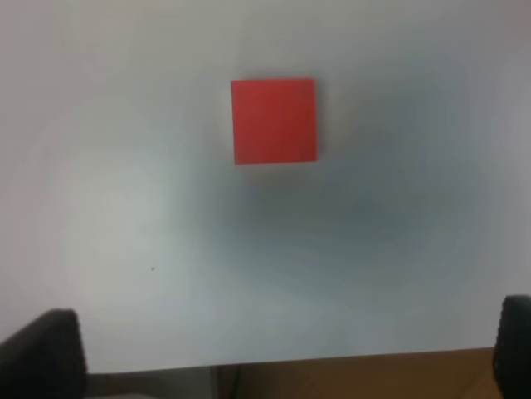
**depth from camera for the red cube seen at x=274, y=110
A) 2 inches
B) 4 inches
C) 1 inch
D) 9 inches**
D

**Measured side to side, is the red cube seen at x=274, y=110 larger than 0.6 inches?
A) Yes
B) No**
A

